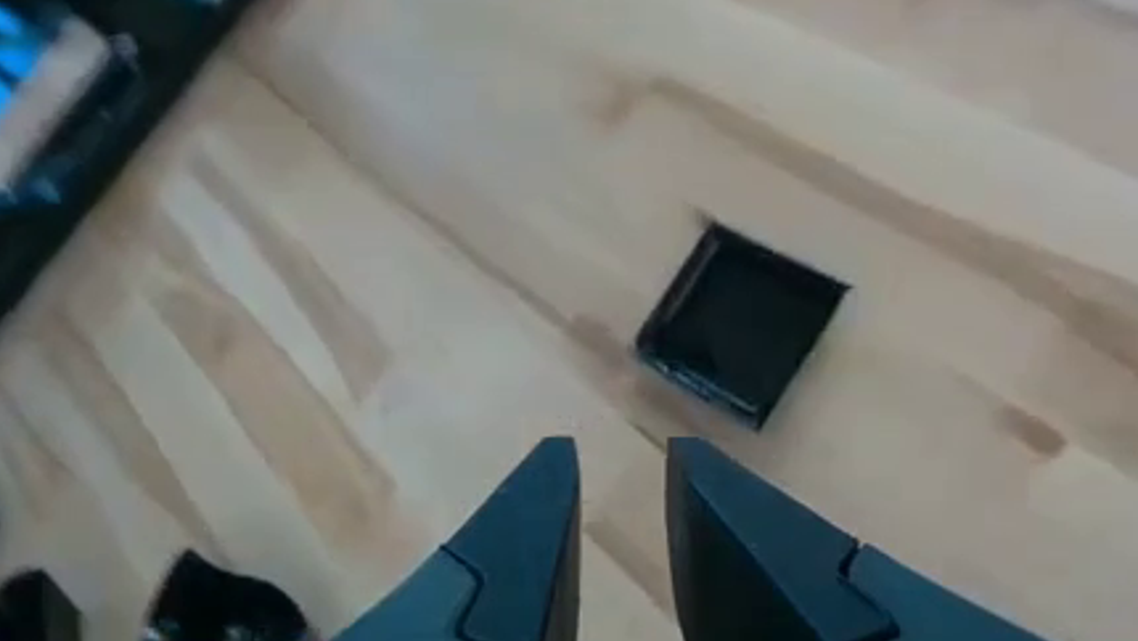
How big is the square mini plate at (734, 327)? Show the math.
Real span: about 6.1 cm
Edge pixels: (694, 390), (778, 256)
Apparent span = sqrt((778 - 694)^2 + (390 - 256)^2) = 158 px
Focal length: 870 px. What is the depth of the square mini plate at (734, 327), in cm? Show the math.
Distance = focal length * real span / apparent span = 870 * 6.1 / 158 = 33.6 cm
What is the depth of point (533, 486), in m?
0.090
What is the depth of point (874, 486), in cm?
29.5
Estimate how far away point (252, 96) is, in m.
0.531
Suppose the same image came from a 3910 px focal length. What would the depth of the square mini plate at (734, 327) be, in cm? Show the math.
Distance = focal length * real span / apparent span = 3910 * 6.1 / 158 = 151.0 cm
